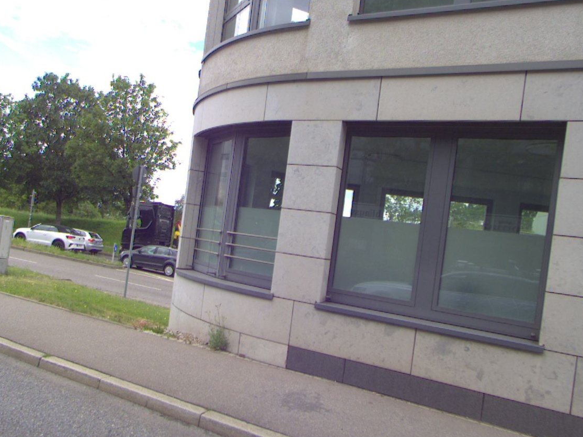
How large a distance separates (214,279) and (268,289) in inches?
33.8

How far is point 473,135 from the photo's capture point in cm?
553

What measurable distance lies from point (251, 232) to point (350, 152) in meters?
1.61

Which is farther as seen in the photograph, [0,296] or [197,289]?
[0,296]

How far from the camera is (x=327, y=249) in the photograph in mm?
5848

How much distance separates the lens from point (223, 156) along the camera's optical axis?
7.03 metres

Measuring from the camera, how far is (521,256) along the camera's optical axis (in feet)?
17.4

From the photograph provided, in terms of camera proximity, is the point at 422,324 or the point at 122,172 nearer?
the point at 422,324

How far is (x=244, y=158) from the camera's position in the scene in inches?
271

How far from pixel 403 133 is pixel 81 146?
3179 centimetres

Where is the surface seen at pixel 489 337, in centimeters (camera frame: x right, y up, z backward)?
(187, -110, -520)

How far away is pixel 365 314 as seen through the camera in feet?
18.1

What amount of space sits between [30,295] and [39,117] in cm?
3536

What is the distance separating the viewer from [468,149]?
7405mm

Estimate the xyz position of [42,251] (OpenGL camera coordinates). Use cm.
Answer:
(-1275, -161, -2504)

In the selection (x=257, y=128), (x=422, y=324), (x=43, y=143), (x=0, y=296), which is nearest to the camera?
(x=422, y=324)

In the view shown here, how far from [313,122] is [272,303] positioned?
2.08 m

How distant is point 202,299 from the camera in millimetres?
6734

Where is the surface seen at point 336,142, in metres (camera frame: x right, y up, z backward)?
(0.49, 0.82, -5.91)

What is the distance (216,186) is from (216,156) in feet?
1.53

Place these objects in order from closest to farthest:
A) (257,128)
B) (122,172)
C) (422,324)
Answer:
(422,324), (257,128), (122,172)

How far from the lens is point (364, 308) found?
5.79 meters
